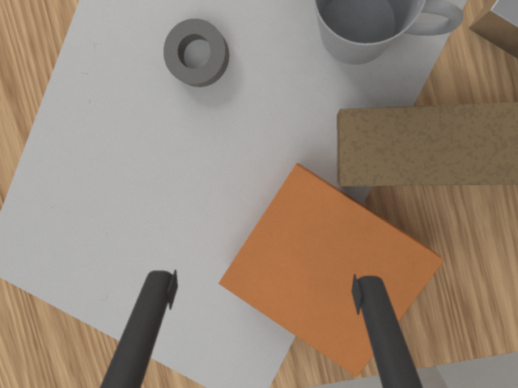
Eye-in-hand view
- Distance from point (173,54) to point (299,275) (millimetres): 237 mm
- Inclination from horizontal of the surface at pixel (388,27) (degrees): 0°
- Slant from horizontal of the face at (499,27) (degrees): 90°
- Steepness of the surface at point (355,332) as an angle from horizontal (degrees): 0°
